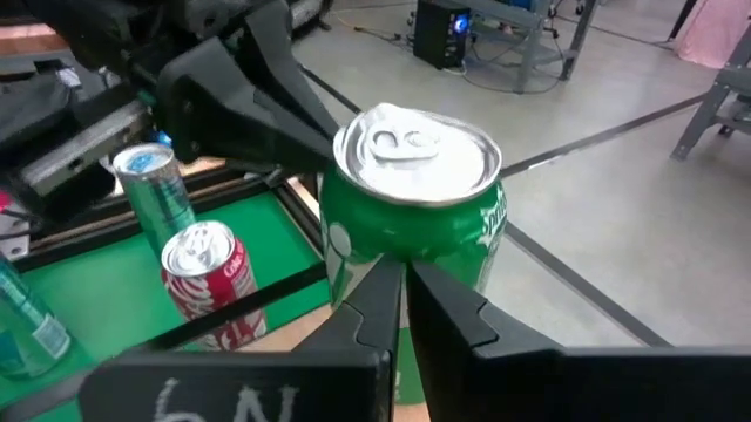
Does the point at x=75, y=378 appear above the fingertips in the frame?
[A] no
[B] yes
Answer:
A
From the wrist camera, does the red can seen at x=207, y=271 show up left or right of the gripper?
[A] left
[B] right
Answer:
A
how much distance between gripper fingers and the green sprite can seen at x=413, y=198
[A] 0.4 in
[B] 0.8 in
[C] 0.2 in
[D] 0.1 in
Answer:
B
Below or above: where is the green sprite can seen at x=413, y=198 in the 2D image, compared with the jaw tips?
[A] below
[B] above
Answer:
B
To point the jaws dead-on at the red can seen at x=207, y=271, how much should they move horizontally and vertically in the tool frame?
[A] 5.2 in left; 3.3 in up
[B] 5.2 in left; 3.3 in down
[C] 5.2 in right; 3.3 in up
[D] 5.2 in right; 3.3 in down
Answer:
B
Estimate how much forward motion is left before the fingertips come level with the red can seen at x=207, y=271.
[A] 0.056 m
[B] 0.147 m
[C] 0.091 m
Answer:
B
